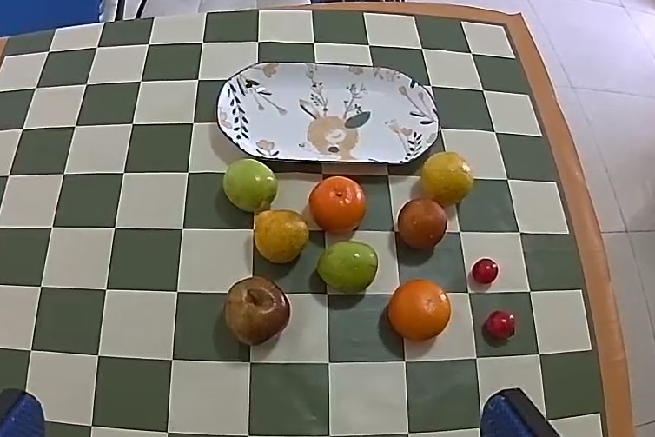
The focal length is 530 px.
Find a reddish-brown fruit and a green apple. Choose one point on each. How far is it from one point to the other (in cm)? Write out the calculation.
Reddish-brown fruit: at (422, 222), depth ≈ 54.5 cm
Green apple: at (250, 183), depth ≈ 57.2 cm
Difference in the image plane ≈ 18.6 cm
Depth difference = 57.2 - 54.5 = 2.7 cm
Straight-line distance = sqrt(difference in the image plane^2 + depth difference^2) = sqrt(18.6^2 + 2.7^2) = 18.8 cm
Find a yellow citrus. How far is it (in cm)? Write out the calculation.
Pixel: (446, 177)
Edges: (426, 159), (464, 197)
Size in the image = sqrt((464 - 426)^2 + (197 - 159)^2) = 54 px
Real size ≈ 6.0 cm
Distance from the camera = focal length * real size / size in the image = 530 * 6.0 / 54 = 58.9 cm
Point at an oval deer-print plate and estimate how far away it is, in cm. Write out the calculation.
Pixel: (257, 99)
Edges: (216, 109), (439, 118)
Size in the image = sqrt((439 - 216)^2 + (118 - 109)^2) = 223 px
Real size ≈ 28.0 cm
Distance from the camera = focal length * real size / size in the image = 530 * 28.0 / 223 = 66.5 cm
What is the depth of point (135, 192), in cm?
61.9
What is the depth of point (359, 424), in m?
0.498
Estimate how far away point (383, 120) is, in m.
0.651
